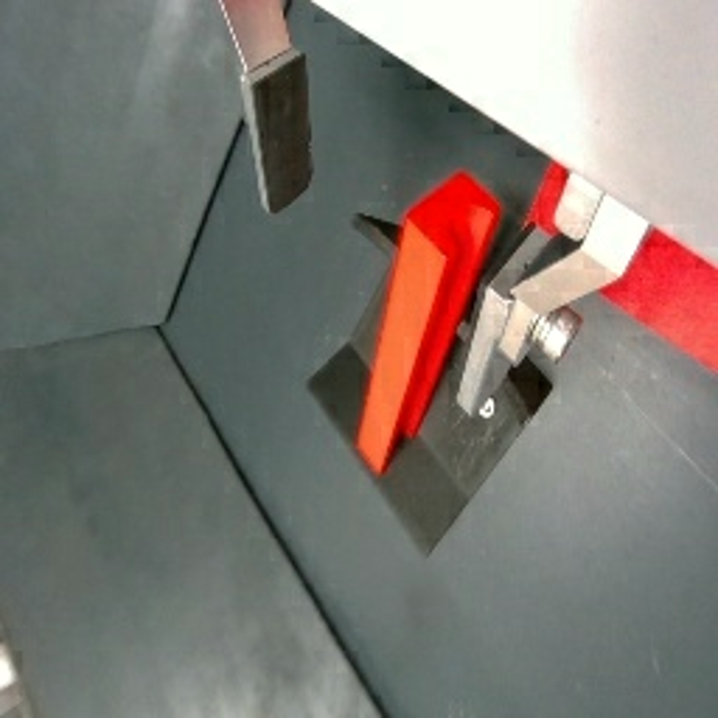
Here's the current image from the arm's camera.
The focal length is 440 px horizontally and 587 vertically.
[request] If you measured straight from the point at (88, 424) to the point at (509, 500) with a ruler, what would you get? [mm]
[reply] 376 mm
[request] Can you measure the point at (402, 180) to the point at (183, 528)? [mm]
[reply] 283 mm
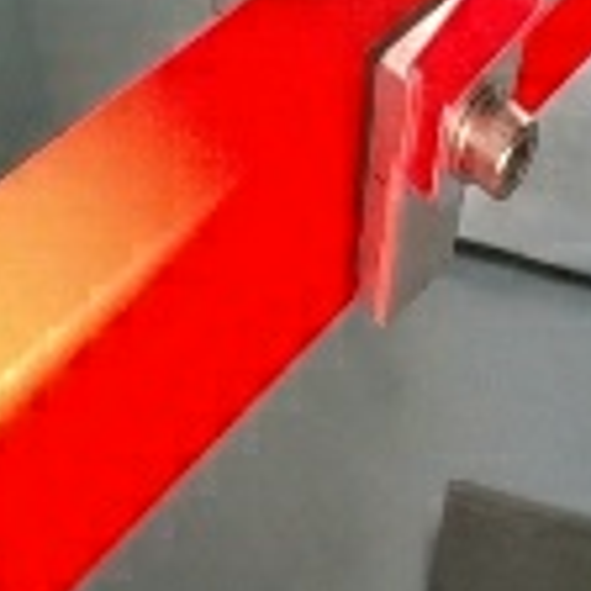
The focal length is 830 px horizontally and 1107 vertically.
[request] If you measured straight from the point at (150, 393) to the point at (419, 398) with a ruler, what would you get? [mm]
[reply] 260 mm
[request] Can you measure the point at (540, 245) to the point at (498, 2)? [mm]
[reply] 284 mm
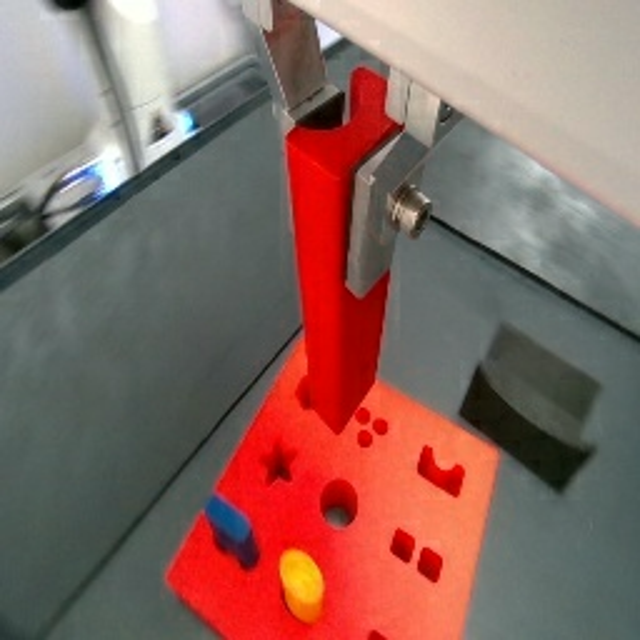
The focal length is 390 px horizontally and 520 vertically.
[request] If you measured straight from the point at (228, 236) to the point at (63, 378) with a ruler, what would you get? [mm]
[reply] 206 mm
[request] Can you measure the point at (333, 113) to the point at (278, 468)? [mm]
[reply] 311 mm
